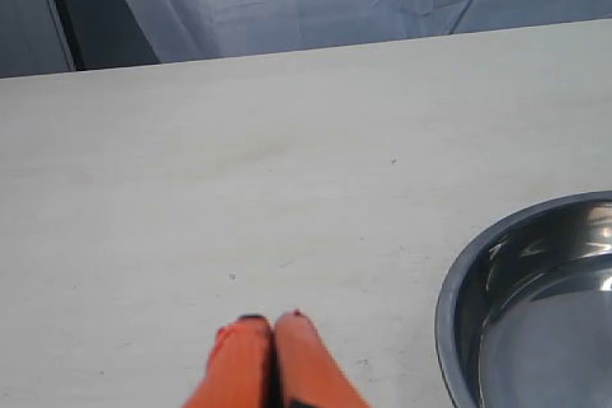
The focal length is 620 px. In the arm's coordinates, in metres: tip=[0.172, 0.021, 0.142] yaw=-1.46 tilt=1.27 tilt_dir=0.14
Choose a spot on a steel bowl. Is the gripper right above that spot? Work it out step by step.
Steel bowl: pixel (572, 353)
Spot straight below the gripper: below the picture
Error right in the picture ≈ 0.147 m
Error up in the picture ≈ 0.136 m
Picture right, in the arm's axes = (cos(yaw), sin(yaw)) = (cos(-1.46), sin(-1.46)) = (0.111, -0.994)
Picture up, in the arm's axes = (-sin(yaw), cos(yaw)) = (0.994, 0.111)
Move = error right × picture right + error up × picture up = 0.147 × (0.111, -0.994) + 0.136 × (0.994, 0.111) = (0.152, -0.131) m
New position = tip + move = (0.172, 0.021) + (0.152, -0.131) = (0.324, -0.110) m
Length of the move = √(0.152² + (-0.131)²) = 0.201 m
Lined up (within 0.02 m)? 0.201 ≥ 0.02, so no
